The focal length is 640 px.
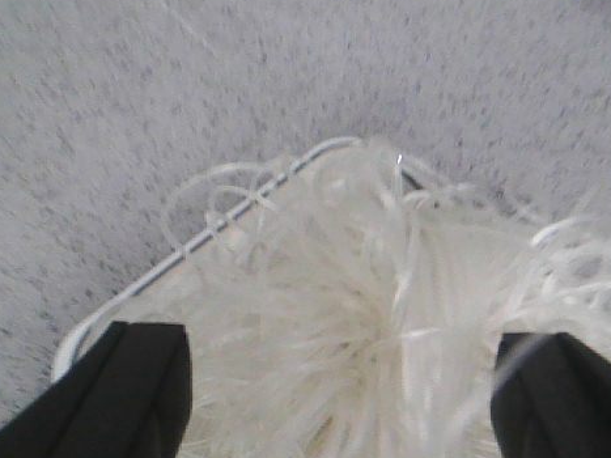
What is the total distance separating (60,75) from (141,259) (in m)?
0.098

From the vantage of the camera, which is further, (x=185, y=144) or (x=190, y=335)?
(x=185, y=144)

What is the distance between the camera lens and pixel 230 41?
1.005 feet

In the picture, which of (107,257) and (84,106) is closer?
(107,257)

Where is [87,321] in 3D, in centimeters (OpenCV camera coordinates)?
(-8.1, 3.4, 24.7)

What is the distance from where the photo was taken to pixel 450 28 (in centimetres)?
31.3

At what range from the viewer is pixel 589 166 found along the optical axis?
284 mm

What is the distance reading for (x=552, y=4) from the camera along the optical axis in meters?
0.320

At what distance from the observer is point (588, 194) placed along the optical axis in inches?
10.95

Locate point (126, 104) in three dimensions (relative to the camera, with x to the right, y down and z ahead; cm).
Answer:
(-7.9, -5.5, 29.1)

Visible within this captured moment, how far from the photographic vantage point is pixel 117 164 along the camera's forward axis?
0.916 feet

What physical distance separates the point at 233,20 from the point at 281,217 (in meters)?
0.118

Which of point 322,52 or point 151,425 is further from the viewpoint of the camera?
point 322,52

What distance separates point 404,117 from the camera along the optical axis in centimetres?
29.2

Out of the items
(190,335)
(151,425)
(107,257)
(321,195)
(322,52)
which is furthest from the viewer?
(322,52)

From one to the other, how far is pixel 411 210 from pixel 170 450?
0.125 m

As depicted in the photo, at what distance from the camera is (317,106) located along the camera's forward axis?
0.293 meters

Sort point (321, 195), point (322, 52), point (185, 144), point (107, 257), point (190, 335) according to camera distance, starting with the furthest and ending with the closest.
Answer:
point (322, 52)
point (185, 144)
point (107, 257)
point (321, 195)
point (190, 335)

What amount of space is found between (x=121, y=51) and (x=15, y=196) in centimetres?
8.2

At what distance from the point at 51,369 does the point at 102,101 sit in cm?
11.8

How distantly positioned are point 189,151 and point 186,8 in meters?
0.079

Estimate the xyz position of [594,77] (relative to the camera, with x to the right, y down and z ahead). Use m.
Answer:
(0.140, -0.073, 0.303)

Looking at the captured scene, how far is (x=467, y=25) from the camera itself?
0.314 metres
